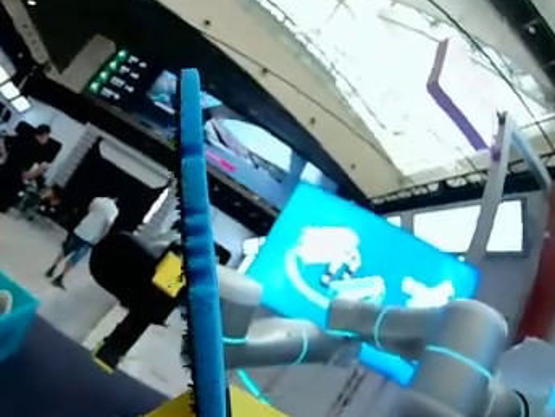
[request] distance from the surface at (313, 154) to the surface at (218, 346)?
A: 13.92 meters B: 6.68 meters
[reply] B
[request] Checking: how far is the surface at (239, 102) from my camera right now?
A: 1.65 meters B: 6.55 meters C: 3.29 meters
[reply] B
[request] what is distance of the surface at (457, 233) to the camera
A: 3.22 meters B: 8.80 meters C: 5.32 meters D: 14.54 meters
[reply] A
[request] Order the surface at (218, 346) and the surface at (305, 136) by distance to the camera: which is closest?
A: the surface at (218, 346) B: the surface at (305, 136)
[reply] A
